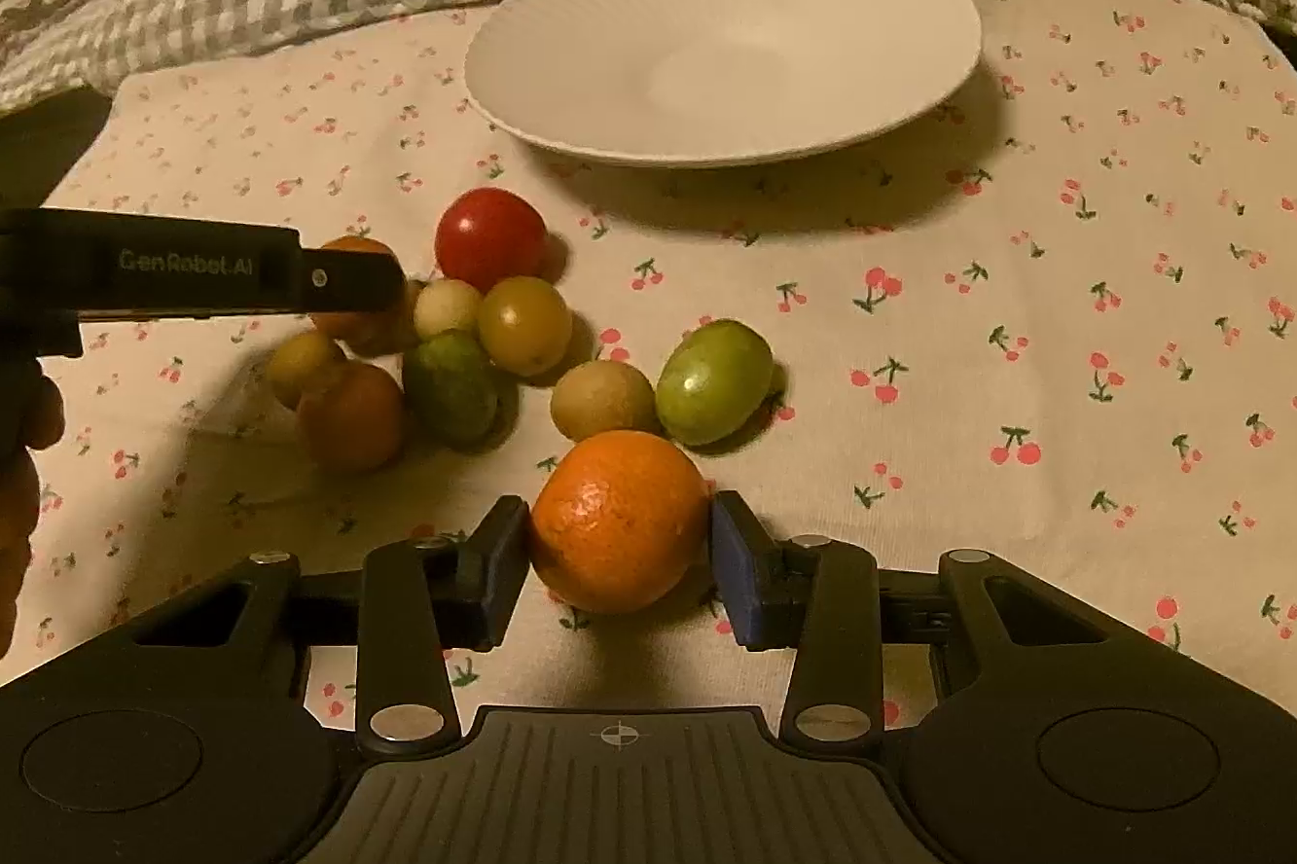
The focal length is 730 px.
**If the green fruit at (715, 381)'s image x-coordinate (increasing rightward) were mistakenly reported using the red tomato at (487, 232)'s, would the value be too large or too small?
1. too large
2. too small**
2.

**If the photo is flipped horizontally, on which side of the green fruit at (715, 381) would the red tomato at (487, 232) appear: left or right?
1. left
2. right**
2.

